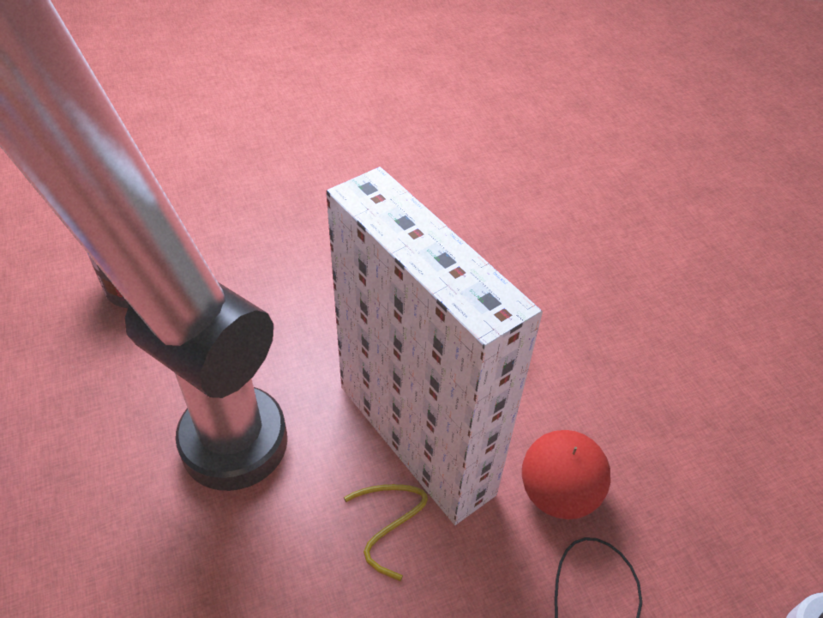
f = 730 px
[INFO] lens-to-box seen at (427,340) distance: 56.7 cm.
[INFO] spatial distance the spot at (424,186) to the box seen at (427,340): 51.5 cm.
[INFO] the spot at (815,600) vs the spot at (423,55) farther: The spot at (423,55).
[INFO] the spot at (424,186) depth: 104.2 cm.
